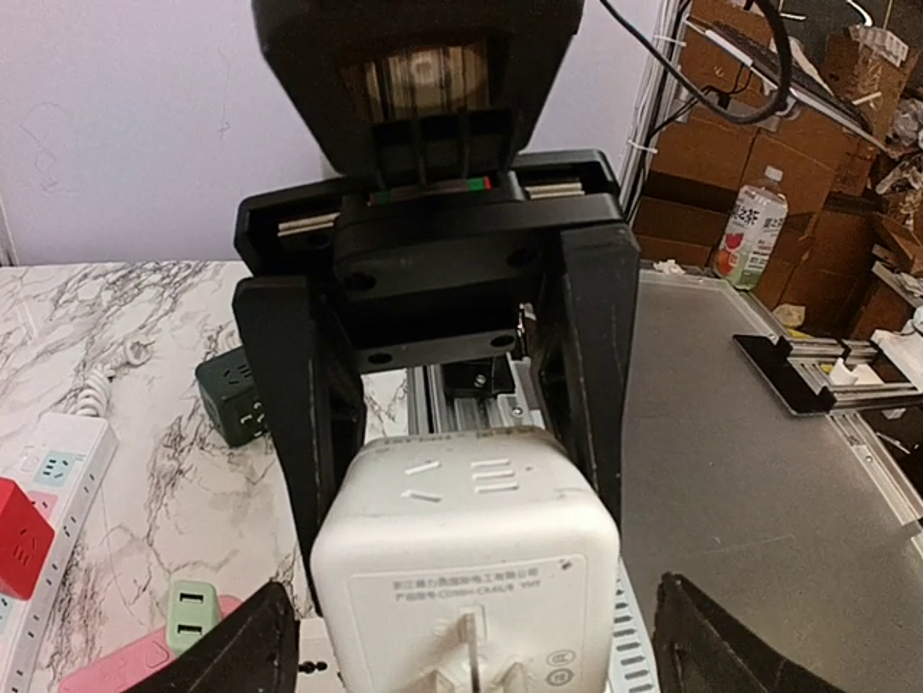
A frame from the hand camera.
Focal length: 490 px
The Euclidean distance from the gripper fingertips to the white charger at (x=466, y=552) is 3 centimetres.
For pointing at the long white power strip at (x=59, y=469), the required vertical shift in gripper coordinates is down.
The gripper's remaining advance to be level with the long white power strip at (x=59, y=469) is 16 centimetres.
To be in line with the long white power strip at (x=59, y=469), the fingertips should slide 32 centimetres left.
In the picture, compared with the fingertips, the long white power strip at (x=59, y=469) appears higher.
